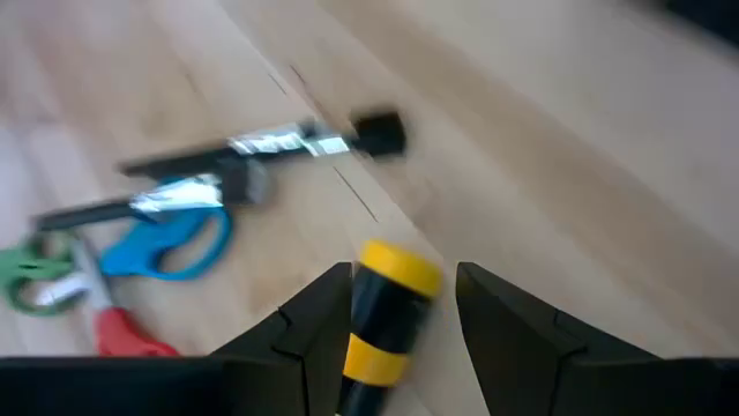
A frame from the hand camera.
The along-axis distance from the fingertips to the bottle near (387, 312) works out to 0.7 inches.
Laterally, the bottle near (387, 312) lies away from the gripper tips by 0.2 inches left.
In the wrist camera image, pointing straight at the bottle near (387, 312) requires the gripper to move down.
